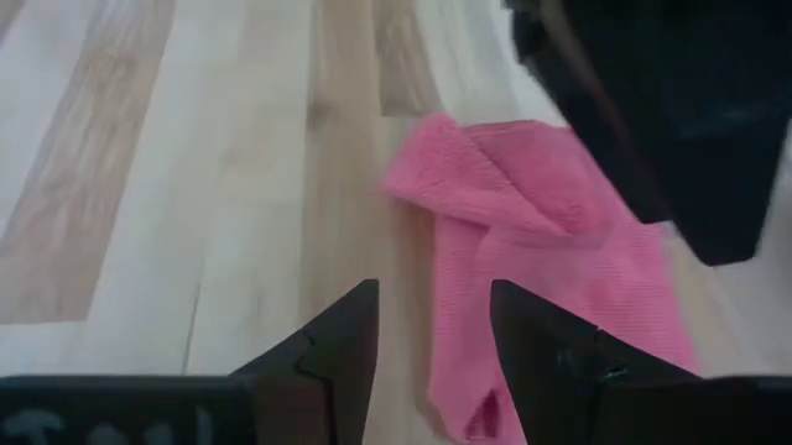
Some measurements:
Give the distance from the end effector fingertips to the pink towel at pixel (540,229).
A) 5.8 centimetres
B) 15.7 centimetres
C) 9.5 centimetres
C

